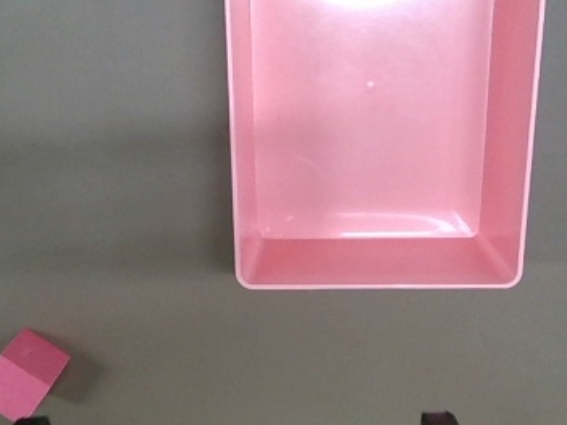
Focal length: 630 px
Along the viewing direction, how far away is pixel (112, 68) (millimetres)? approx. 586 mm
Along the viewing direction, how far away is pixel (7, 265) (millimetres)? approx. 652 mm
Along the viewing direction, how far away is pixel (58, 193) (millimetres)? approx. 626 mm
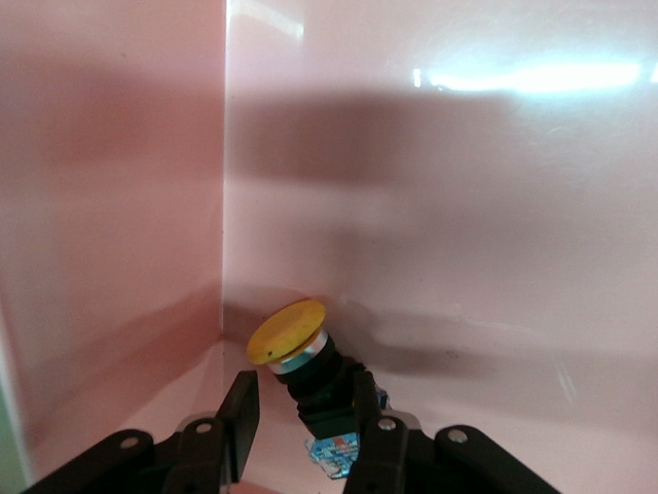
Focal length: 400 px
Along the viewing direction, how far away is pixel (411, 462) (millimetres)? approx. 105 mm
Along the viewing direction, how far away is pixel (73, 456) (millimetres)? approx. 135 mm
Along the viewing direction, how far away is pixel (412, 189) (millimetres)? approx. 155 mm
